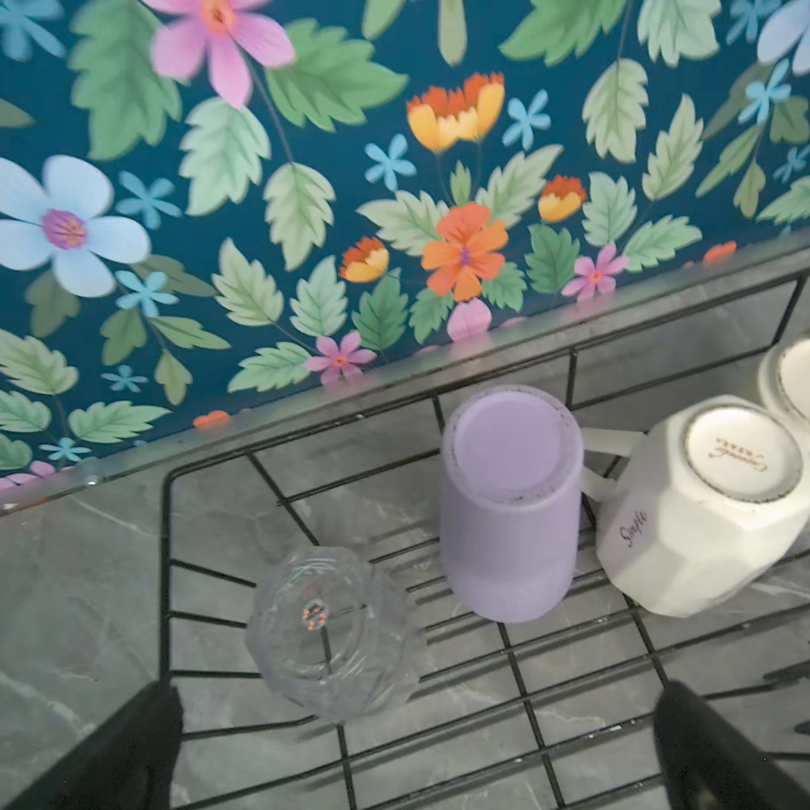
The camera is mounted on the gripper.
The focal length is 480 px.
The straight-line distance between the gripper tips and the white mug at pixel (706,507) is 16.3 cm.
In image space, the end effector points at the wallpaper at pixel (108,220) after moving up.
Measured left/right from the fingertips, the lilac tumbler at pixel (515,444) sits 3.9 cm right.
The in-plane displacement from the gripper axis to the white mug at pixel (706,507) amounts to 12.0 cm right and 3.0 cm down.
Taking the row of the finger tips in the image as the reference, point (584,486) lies above it.
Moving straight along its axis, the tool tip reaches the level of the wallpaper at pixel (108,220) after 24.9 cm.
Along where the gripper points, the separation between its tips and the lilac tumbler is 12.0 cm.
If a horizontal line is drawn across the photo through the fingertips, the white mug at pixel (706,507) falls above it.
